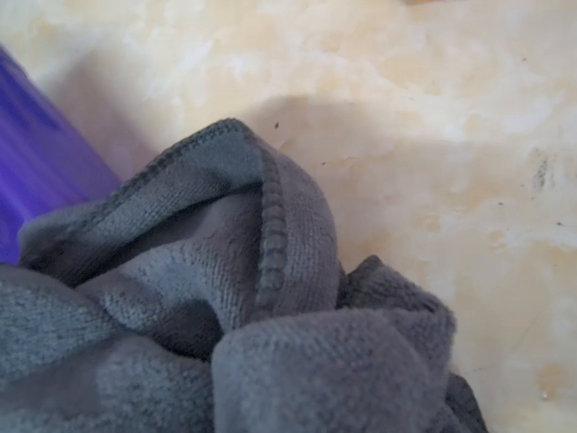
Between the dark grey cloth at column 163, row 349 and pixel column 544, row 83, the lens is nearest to the dark grey cloth at column 163, row 349.
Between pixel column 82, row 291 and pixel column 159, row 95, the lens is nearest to pixel column 82, row 291.
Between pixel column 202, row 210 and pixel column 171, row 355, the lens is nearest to pixel column 171, row 355.
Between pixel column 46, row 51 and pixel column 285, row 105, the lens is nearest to pixel column 285, row 105.
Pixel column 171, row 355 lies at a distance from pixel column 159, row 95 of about 0.16 metres.
